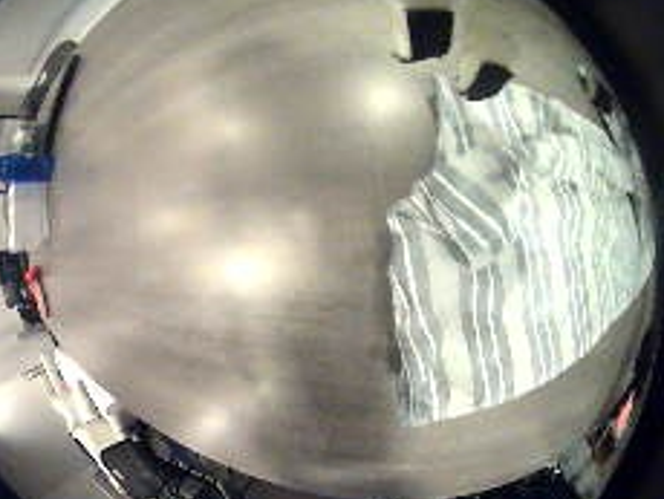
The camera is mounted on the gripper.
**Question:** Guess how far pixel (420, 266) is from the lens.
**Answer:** around 147 mm

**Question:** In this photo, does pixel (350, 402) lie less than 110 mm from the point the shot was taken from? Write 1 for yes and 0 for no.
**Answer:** 0

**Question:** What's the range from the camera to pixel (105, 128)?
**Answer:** around 196 mm

